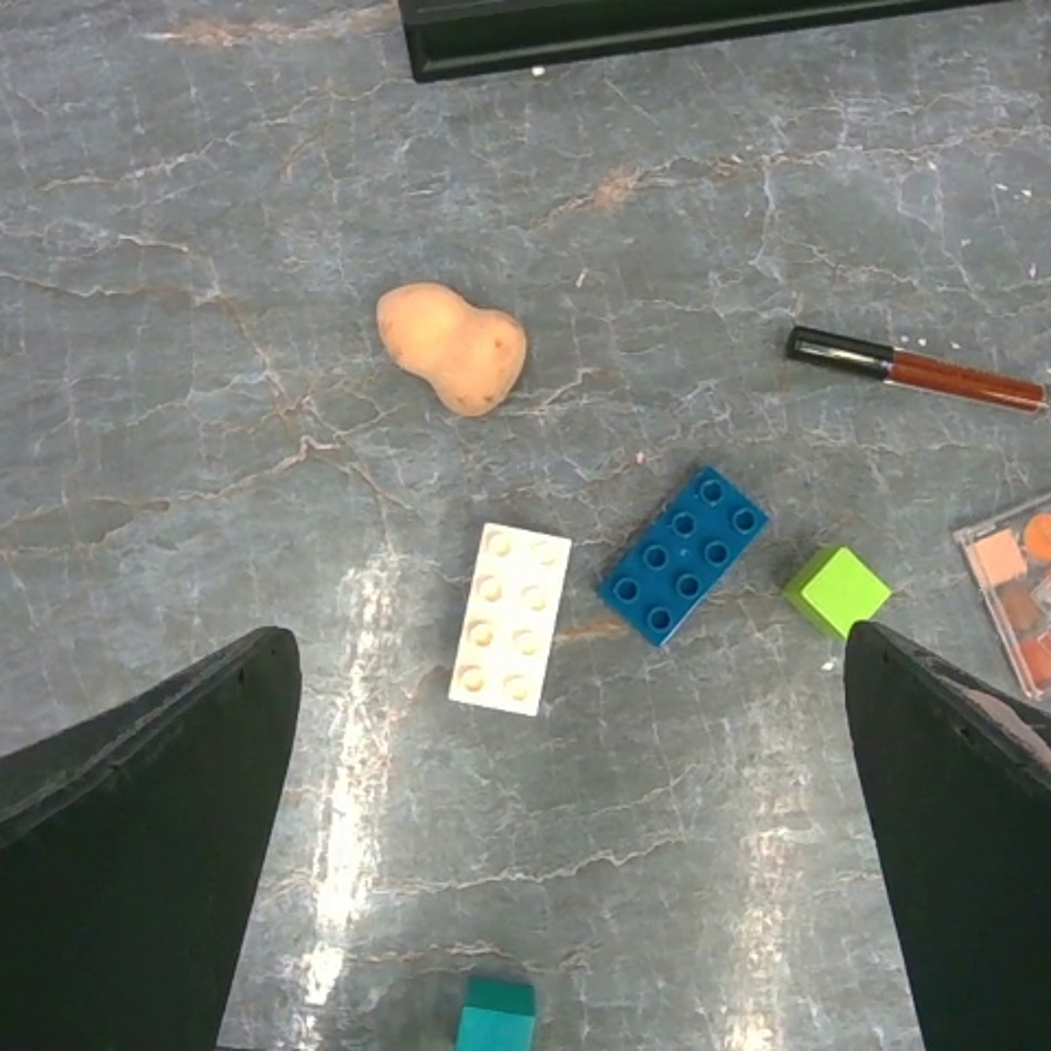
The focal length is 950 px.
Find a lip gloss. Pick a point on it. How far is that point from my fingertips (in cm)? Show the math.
Where the fingertips would meet: at (567, 646), depth: about 14.9 cm
Lip gloss: at (870, 360), depth: about 35.8 cm
Ahead = object depth - fingertip depth = 35.8 - 14.9 = 20.9 cm
Right of the fingertips: about 11.2 cm
Down from the fingertips: about -8.2 cm
Total distance = sqrt(ahead^2 + right^2 + down^2) = sqrt(20.9^2 + 11.2^2 + (-8.2)^2) = 25.1 cm
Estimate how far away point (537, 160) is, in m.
0.364
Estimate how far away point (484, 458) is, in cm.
35.5
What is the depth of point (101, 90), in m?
0.352
